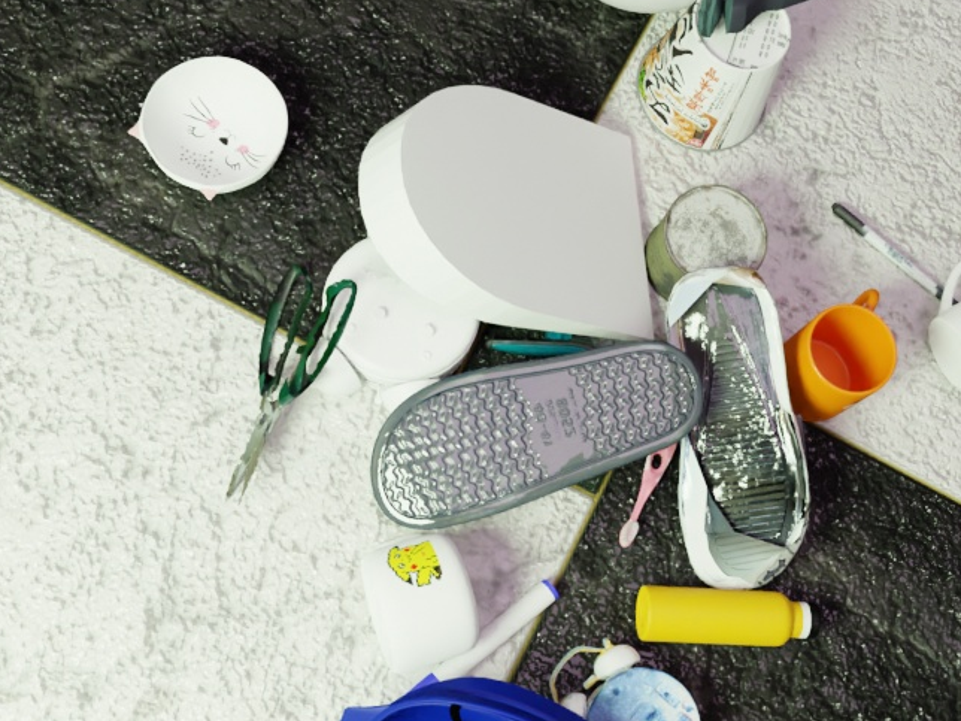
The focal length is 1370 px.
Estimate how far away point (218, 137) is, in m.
1.097
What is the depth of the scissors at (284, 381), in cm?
107.5
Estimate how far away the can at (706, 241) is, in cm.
116.5
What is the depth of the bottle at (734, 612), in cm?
109.2
